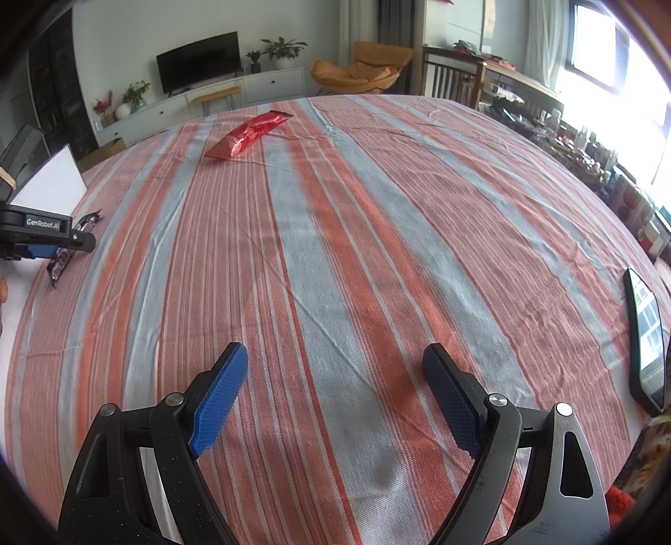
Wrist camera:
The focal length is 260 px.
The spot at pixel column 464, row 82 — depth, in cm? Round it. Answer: 130 centimetres from the camera.
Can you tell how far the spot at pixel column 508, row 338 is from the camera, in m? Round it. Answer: It's 0.12 metres away.
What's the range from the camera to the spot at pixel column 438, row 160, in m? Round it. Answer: It's roughly 0.25 metres from the lens.
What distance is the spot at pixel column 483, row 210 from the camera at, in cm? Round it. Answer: It's roughly 19 centimetres from the lens.
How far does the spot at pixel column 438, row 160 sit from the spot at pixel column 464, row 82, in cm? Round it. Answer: They're about 186 centimetres apart.
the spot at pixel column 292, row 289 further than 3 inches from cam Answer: yes
